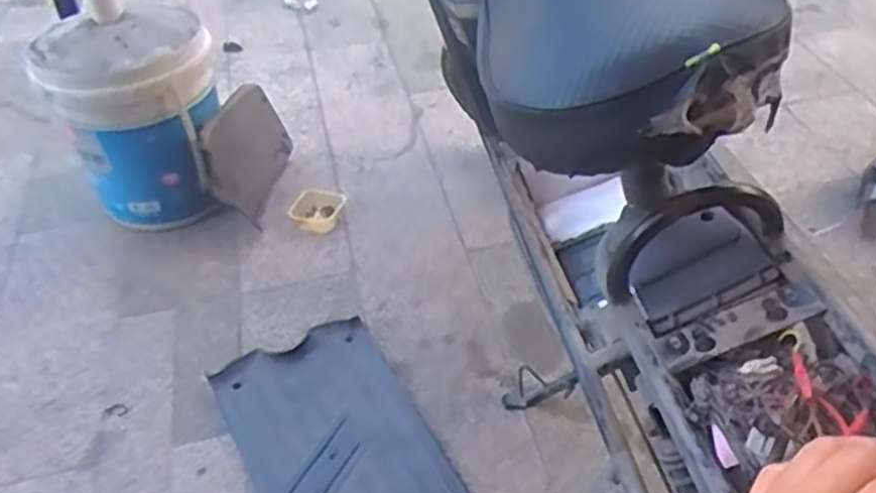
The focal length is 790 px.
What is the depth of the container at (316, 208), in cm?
151.2
